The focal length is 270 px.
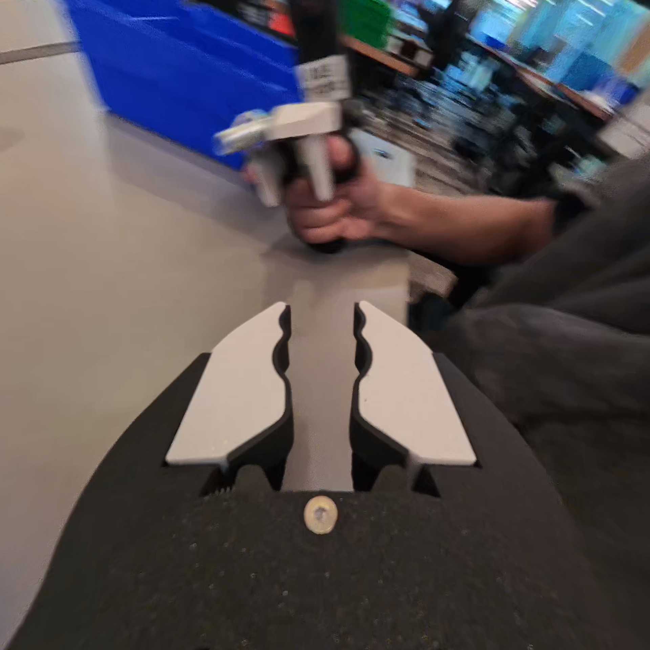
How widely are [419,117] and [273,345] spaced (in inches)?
174.76

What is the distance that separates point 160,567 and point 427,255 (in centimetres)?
46.0

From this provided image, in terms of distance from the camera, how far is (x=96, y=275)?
8.75 inches

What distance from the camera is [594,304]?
0.694ft

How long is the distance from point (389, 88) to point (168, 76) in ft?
5.431

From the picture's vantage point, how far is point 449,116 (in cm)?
402.3

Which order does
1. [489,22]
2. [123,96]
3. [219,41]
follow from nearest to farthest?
[123,96]
[219,41]
[489,22]

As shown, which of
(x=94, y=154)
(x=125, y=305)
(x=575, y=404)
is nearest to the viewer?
(x=575, y=404)

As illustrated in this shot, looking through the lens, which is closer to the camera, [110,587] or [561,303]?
[110,587]

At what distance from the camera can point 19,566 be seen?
0.128 m

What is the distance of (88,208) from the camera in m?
0.258

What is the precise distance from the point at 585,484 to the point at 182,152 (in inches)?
19.71

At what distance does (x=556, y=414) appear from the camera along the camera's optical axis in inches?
7.27

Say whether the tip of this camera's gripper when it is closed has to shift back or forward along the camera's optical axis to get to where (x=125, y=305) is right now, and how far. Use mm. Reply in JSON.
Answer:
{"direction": "forward", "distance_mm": 72}

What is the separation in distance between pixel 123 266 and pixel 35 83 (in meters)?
0.342

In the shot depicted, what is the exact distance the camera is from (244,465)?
0.064m

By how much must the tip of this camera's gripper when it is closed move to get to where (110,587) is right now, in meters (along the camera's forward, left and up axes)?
(-0.102, 0.031, -0.049)

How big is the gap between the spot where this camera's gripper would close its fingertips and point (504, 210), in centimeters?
35.4

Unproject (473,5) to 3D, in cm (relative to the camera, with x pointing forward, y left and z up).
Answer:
(256.9, -140.2, 300.6)

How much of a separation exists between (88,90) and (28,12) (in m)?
0.271

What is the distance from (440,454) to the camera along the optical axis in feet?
0.206

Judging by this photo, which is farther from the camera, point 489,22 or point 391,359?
point 489,22

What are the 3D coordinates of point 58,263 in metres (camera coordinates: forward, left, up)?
(0.218, 0.213, 0.049)

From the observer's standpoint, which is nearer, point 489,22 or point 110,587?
point 110,587

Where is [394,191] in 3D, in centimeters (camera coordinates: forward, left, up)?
(31.6, -8.1, 15.5)

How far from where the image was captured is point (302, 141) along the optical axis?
17.7 centimetres

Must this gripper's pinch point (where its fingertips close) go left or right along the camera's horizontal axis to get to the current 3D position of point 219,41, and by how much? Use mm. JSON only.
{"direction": "left", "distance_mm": 161}
